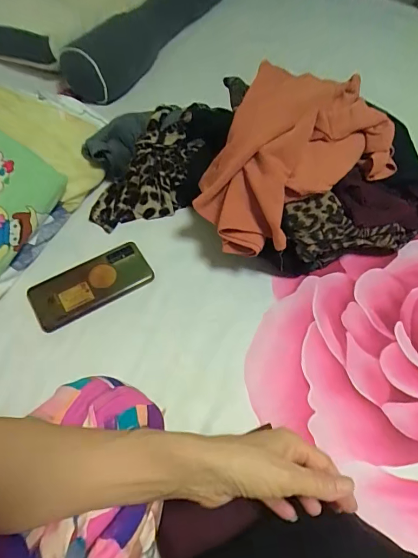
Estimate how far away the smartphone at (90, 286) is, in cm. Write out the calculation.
Opposite edges: (34, 313), (144, 257)
Physical size across the line of sight ≈ 16.8 cm
Apparent size = sqrt((144 - 34)^2 + (313 - 257)^2) = 123 px
Focal length ≈ 390 px
Depth = focal length * physical size / apparent size = 390 * 16.8 / 123 = 53.3 cm
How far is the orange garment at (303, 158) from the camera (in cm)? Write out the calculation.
Opposite edges: (193, 207), (360, 92)
Physical size across the line of sight ≈ 27.1 cm
Apparent size = sqrt((360 - 193)^2 + (207 - 92)^2) = 203 px
Depth = focal length * physical size / apparent size = 390 * 27.1 / 203 = 52.1 cm
